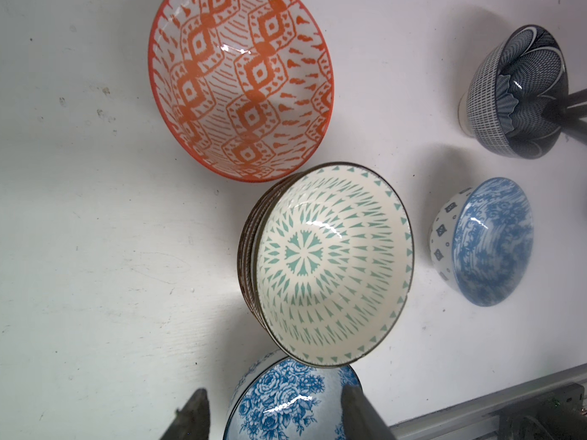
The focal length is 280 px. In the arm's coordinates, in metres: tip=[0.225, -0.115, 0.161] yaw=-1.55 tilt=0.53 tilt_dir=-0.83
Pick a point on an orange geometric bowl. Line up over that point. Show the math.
Orange geometric bowl: at (238, 57)
Going straight down, the gripper lands at: (205, 283)
Offset right in the picture ≈ 0.028 m
Offset up in the picture ≈ 0.162 m
Picture right, in the arm's axes = (cos(yaw), sin(yaw)) = (cos(-1.55), sin(-1.55)) = (0.021, -1.000)
Picture up, in the arm's axes = (-sin(yaw), cos(yaw)) = (1.000, 0.021)
Move = offset right × picture right + offset up × picture up = 0.028 × (0.021, -1.000) + 0.162 × (1.000, 0.021) = (0.163, -0.025) m
Goal = tip + move = (0.225, -0.115) + (0.163, -0.025) = (0.388, -0.140) m
Length of the move = √(0.163² + (-0.025)²) = 0.165 m
Lined up already (within 0.02 m)? 0.165 ≥ 0.02, so no
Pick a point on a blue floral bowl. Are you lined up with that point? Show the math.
Blue floral bowl: at (283, 437)
Going straight down, the gripper lands at: (205, 283)
Offset right in the picture ≈ 0.059 m
Offset up in the picture ≈ -0.136 m
Picture right, in the arm's axes = (cos(yaw), sin(yaw)) = (cos(-1.55), sin(-1.55)) = (0.021, -1.000)
Picture up, in the arm's axes = (-sin(yaw), cos(yaw)) = (1.000, 0.021)
Move = offset right × picture right + offset up × picture up = 0.059 × (0.021, -1.000) + (-0.136) × (1.000, 0.021) = (-0.135, -0.062) m
Goal = tip + move = (0.225, -0.115) + (-0.135, -0.062) = (0.090, -0.177) m
Length of the move = √((-0.135)² + (-0.062)²) = 0.149 m
Lined up (within 0.02 m)? 0.149 ≥ 0.02, so no
